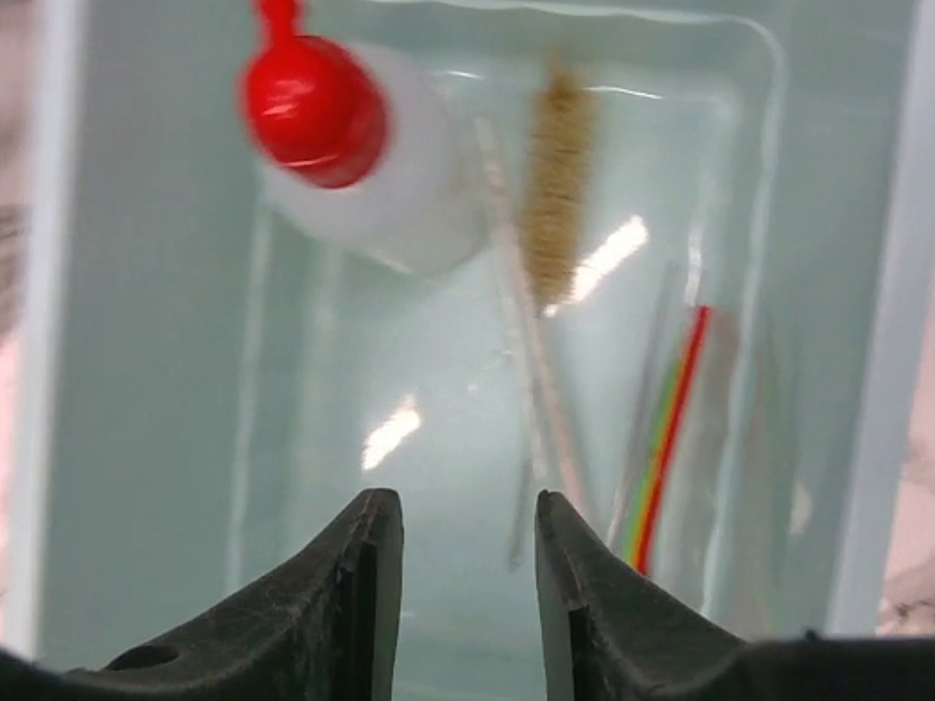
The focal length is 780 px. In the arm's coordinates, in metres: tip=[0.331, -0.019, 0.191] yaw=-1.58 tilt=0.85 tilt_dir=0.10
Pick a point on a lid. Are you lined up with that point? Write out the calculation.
Lid: at (313, 104)
Spot straight below the gripper: (535, 443)
Error right in the image ≈ -0.040 m
Error up in the image ≈ 0.088 m
Image right, in the arm's axes = (cos(yaw), sin(yaw)) = (cos(-1.58), sin(-1.58)) = (-0.009, -1.000)
Image up, in the arm's axes = (-sin(yaw), cos(yaw)) = (1.000, -0.009)
Move = error right * image right + error up * image up = -0.040 * (-0.009, -1.000) + 0.088 * (1.000, -0.009) = (0.088, 0.039) m
Target = tip + move = (0.331, -0.019) + (0.088, 0.039) = (0.419, 0.020) m
Length of the move = sqrt(0.088^2 + 0.039^2) = 0.096 m
Lined up (within 0.02 m)? 0.096 >= 0.02, so no
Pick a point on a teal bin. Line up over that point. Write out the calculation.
Teal bin: at (260, 378)
Spot straight below the gripper: (535, 443)
Error right in the image ≈ -0.102 m
Error up in the image ≈ 0.026 m
Image right, in the arm's axes = (cos(yaw), sin(yaw)) = (cos(-1.58), sin(-1.58)) = (-0.009, -1.000)
Image up, in the arm's axes = (-sin(yaw), cos(yaw)) = (1.000, -0.009)
Move = error right * image right + error up * image up = -0.102 * (-0.009, -1.000) + 0.026 * (1.000, -0.009) = (0.027, 0.102) m
Target = tip + move = (0.331, -0.019) + (0.027, 0.102) = (0.358, 0.083) m
Length of the move = sqrt(0.027^2 + 0.102^2) = 0.106 m
Already lined up (within 0.02 m)? 0.106 >= 0.02, so no
